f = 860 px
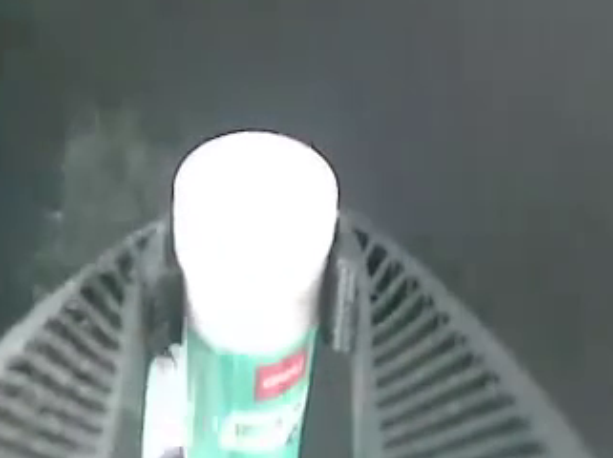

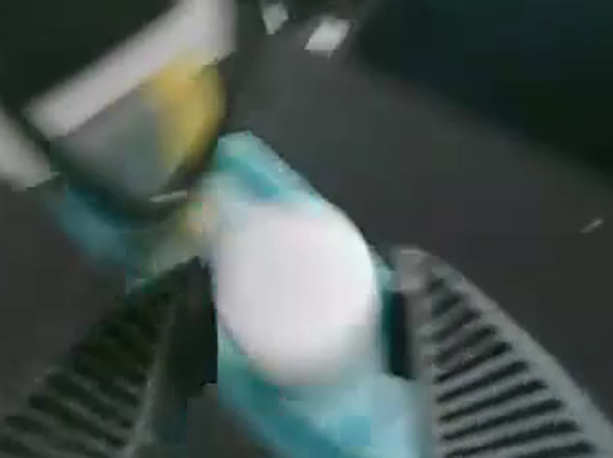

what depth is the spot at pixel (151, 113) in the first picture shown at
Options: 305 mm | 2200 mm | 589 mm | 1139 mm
305 mm
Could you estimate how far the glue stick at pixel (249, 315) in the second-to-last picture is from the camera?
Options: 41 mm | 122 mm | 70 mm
122 mm
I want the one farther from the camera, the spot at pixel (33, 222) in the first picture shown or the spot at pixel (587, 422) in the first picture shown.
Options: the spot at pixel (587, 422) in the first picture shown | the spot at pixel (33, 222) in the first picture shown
the spot at pixel (587, 422) in the first picture shown
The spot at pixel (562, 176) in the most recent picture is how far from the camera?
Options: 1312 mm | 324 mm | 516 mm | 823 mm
516 mm
